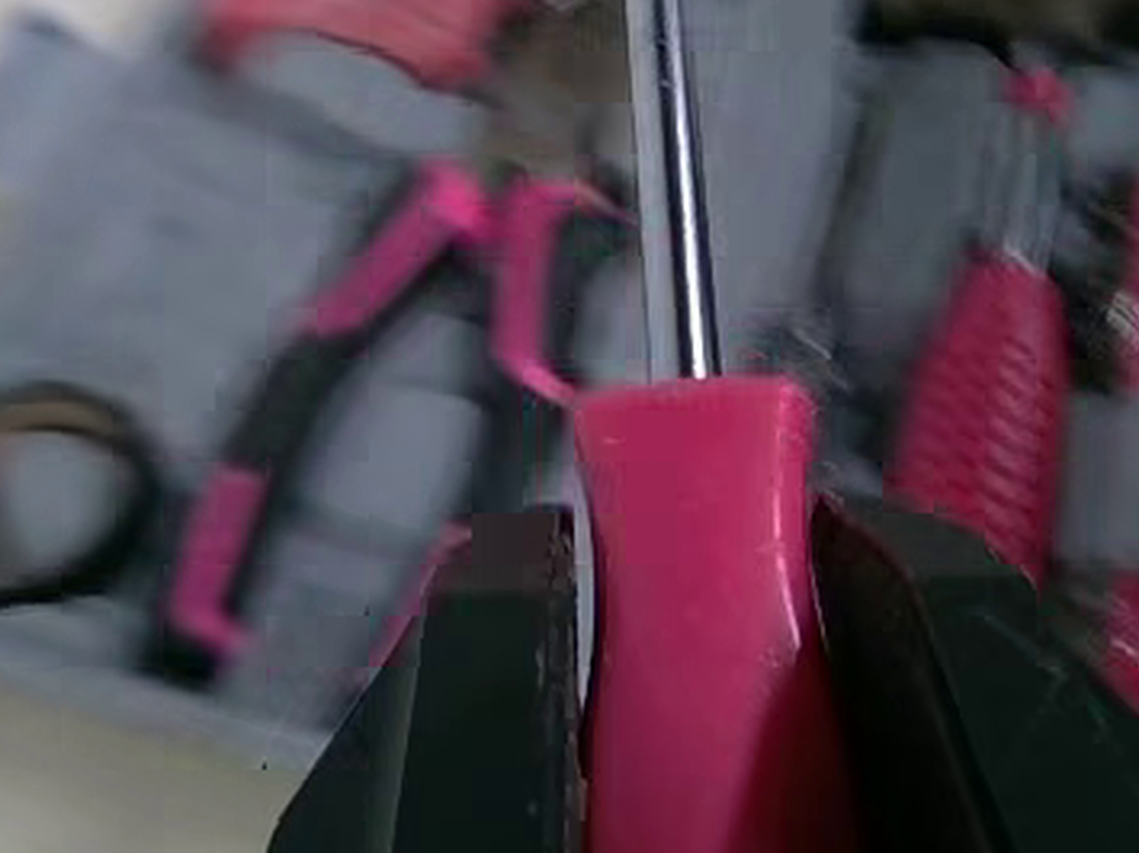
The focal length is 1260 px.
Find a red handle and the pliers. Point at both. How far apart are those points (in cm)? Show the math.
Red handle: pixel (976, 450), depth ≈ 18.3 cm
Pliers: pixel (514, 210), depth ≈ 21.4 cm
Offset across the image ≈ 8.0 cm
Depth offset = 21.4 - 18.3 = 3.1 cm
Straight-line distance = sqrt(offset across the image^2 + depth offset^2) = sqrt(8.0^2 + 3.1^2) = 8.6 cm
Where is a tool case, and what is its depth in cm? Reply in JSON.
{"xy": [178, 200], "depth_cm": 22.7}
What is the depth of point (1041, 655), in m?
0.069
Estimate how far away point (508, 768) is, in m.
0.063
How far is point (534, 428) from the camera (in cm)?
19.5
